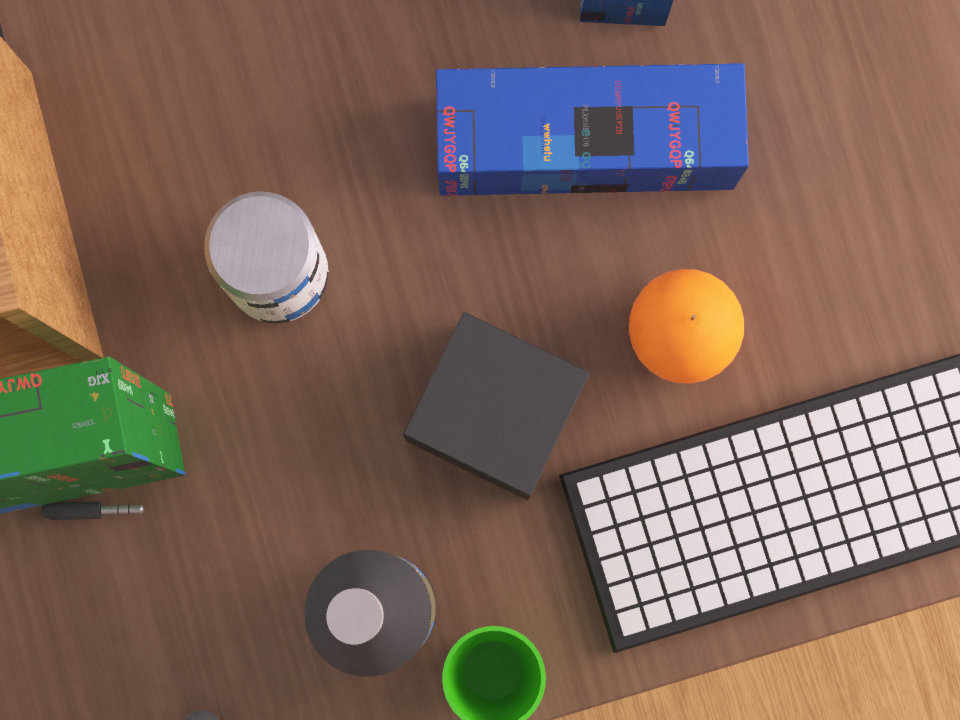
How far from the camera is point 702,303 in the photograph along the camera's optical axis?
1.228 meters

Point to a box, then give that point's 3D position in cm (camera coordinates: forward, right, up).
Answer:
[495, 405], at (122.7, 1.1, -3.1)

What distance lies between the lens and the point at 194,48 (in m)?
1.323

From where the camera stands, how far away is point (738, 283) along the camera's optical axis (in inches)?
51.29

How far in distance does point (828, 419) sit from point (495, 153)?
0.301 metres

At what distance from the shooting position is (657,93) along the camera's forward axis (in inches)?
48.89

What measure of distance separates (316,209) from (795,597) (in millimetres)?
439

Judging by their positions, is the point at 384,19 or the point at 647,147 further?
the point at 384,19

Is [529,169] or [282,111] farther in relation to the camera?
[282,111]

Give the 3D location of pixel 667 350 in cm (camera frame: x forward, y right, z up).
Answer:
(123.0, 12.8, 0.6)

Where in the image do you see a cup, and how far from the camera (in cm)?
(494, 675), 126.4 cm

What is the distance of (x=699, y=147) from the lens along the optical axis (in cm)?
123.7

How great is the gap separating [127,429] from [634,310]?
0.367 meters

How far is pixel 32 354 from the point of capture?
128.2cm

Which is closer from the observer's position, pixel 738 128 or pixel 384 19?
pixel 738 128

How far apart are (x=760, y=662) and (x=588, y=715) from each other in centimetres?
18.9

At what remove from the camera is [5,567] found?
4.190 feet

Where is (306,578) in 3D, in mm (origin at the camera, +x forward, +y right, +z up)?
(1276, -123, -154)

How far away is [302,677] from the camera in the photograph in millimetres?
1268
